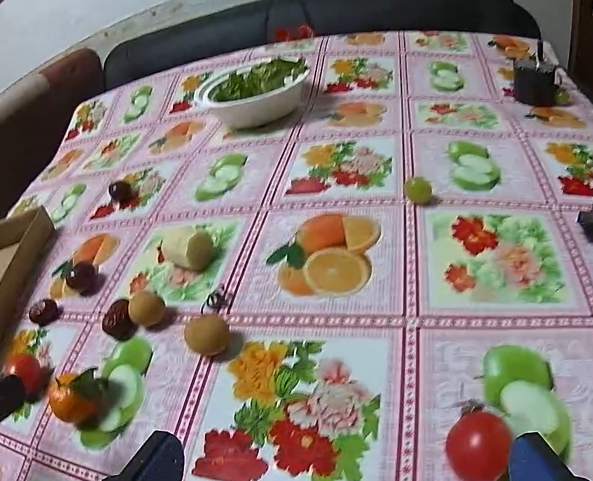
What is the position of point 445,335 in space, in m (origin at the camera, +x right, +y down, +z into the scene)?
(0.085, 0.052, 0.206)

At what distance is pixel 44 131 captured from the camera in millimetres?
1423

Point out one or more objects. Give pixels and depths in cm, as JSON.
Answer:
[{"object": "black cup", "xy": [534, 78], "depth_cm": 40.2}, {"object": "green grape", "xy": [417, 189], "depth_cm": 30.2}]

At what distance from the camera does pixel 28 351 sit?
0.278 m

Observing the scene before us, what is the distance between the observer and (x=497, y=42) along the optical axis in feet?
1.785

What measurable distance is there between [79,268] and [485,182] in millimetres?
361

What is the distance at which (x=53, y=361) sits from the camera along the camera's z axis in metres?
0.262

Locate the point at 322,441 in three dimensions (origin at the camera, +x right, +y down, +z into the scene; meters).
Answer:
(0.011, 0.098, 0.174)

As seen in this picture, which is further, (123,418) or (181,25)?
(181,25)

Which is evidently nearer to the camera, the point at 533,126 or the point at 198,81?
the point at 533,126

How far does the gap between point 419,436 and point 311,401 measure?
0.197 ft

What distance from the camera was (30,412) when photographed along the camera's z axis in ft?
0.742

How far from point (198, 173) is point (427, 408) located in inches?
13.57

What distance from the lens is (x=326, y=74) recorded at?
547mm

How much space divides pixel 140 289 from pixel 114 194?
0.555 feet

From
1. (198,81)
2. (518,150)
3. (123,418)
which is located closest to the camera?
(123,418)

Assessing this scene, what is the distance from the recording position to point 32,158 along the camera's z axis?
1.371 metres

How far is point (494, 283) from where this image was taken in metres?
0.228
